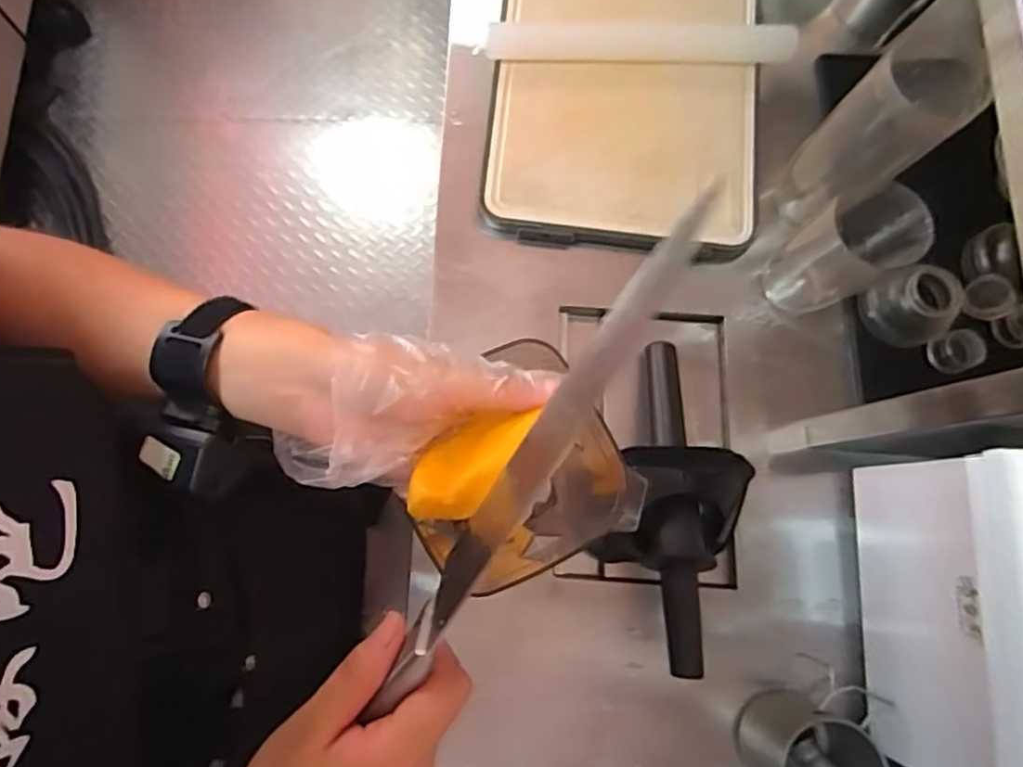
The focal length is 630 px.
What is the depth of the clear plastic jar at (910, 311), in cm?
64.9
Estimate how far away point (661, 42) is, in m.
0.701
